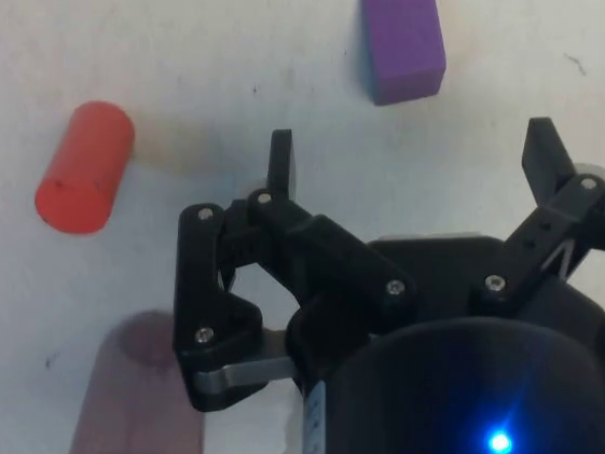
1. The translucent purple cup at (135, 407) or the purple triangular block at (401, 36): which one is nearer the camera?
Should be the purple triangular block.
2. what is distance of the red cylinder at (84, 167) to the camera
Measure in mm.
271 mm from the camera.
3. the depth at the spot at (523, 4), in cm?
The spot at (523, 4) sits about 29.2 cm away.
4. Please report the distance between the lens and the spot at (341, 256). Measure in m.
Estimated at 0.144 m.
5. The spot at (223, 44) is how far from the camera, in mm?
The camera is 297 mm from the spot at (223, 44).
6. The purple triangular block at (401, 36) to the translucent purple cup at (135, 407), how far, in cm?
approx 22.6 cm
